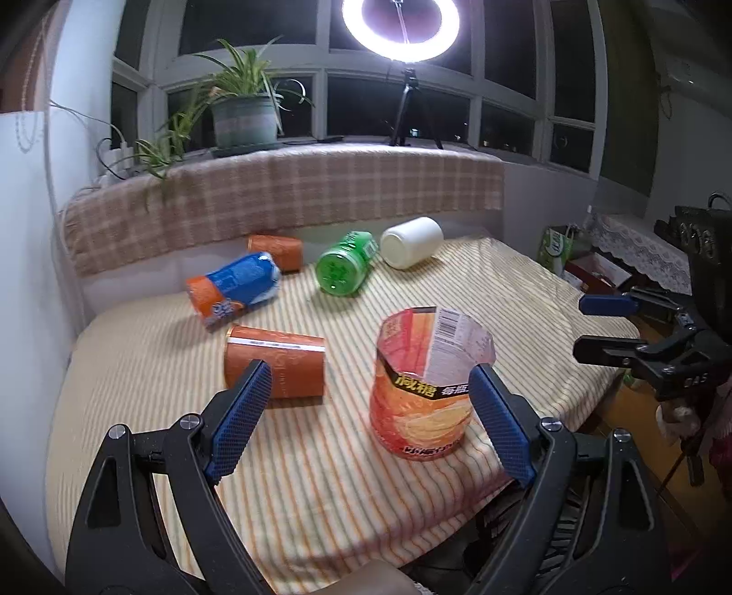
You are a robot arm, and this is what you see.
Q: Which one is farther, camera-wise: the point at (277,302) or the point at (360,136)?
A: the point at (360,136)
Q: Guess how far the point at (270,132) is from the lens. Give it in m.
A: 0.458 m
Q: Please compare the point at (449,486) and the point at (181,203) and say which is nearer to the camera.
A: the point at (449,486)
